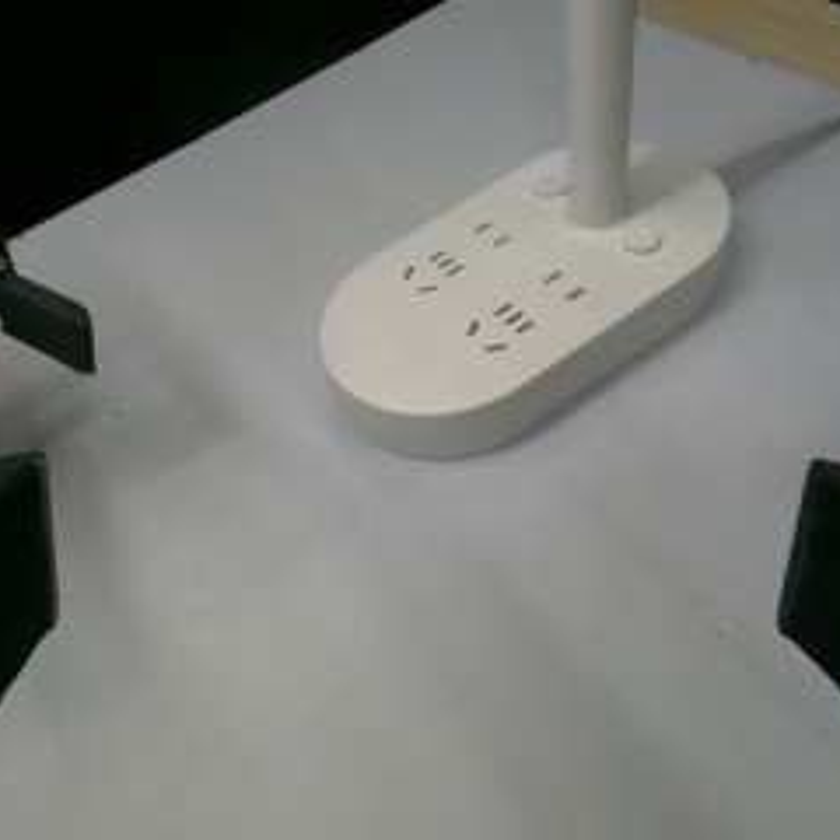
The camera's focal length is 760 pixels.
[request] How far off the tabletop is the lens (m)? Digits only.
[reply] 0.246
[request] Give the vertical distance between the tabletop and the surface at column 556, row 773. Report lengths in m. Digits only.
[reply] 0.000
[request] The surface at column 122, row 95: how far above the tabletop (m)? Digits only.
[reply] 0.020
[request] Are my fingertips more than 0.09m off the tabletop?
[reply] yes
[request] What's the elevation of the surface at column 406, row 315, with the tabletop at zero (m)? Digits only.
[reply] 0.031
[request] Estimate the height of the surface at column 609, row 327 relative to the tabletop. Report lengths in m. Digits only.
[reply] 0.030
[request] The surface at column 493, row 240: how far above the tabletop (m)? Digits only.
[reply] 0.030
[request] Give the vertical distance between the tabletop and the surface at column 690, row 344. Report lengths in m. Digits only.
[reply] 0.000
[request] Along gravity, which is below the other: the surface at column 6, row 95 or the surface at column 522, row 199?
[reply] surface at column 522, row 199
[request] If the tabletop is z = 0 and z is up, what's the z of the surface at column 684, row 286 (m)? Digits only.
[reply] 0.024
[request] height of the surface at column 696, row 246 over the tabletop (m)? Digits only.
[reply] 0.030
